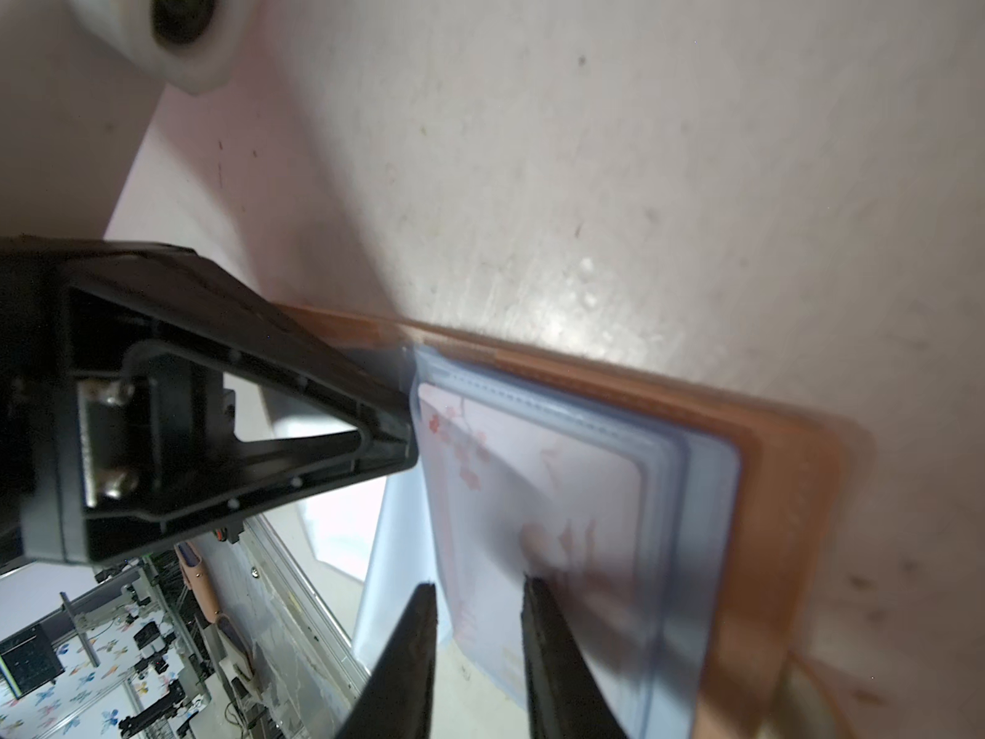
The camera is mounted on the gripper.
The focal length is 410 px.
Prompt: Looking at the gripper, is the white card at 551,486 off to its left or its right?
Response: Right

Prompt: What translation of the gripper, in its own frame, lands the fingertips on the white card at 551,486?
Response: Right by 0.014 m, up by 0.027 m, forward by 0.007 m

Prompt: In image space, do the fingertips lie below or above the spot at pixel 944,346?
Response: Below

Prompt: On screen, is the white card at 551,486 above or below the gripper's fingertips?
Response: Above

